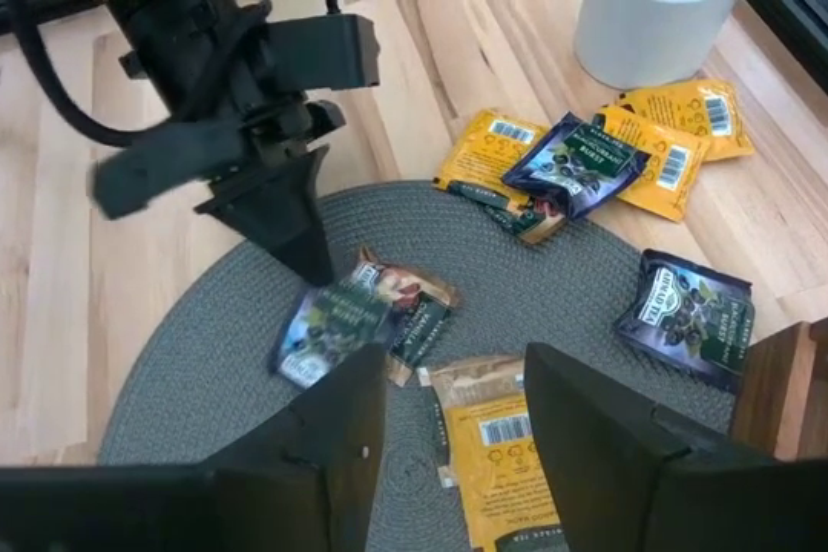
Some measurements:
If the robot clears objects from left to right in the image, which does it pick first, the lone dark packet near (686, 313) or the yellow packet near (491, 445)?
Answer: the yellow packet
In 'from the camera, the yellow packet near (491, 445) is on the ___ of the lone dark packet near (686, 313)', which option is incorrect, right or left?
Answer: right
